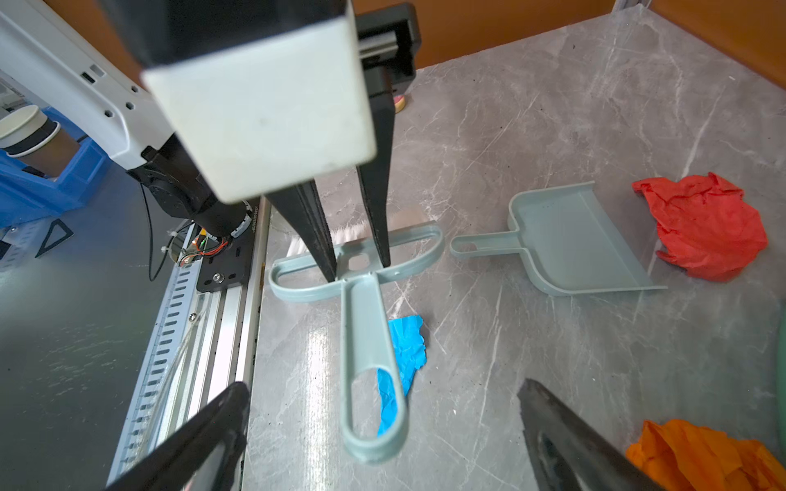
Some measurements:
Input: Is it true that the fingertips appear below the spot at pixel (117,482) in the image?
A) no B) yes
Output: A
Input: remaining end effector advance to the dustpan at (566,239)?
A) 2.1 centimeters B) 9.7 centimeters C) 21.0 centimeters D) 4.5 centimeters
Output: C
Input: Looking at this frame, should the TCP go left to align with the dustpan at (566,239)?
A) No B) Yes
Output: A
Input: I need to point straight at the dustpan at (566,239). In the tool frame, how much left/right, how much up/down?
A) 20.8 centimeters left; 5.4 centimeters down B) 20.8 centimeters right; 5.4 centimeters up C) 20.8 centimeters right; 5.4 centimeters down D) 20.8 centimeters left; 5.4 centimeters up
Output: C
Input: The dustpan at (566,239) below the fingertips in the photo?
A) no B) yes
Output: A
